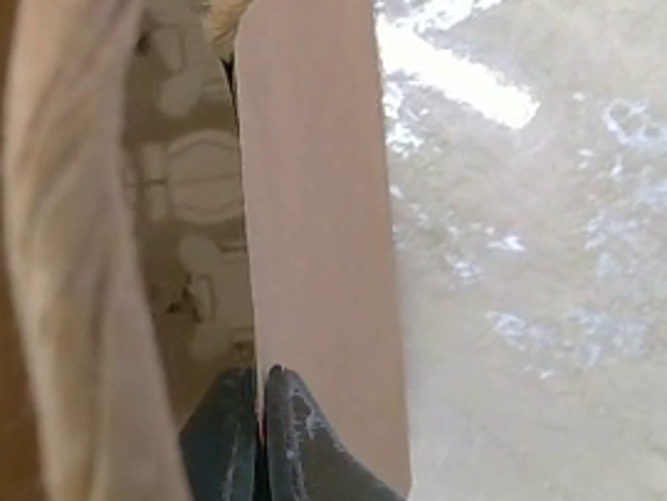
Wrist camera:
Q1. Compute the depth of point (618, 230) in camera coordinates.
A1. 44.5 centimeters

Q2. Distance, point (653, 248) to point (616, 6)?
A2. 10.8 centimeters

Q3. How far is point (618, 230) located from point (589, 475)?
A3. 11.6 centimeters

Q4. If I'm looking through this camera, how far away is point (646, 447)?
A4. 46.1 centimeters

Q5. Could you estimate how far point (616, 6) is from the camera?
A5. 42.9 centimeters

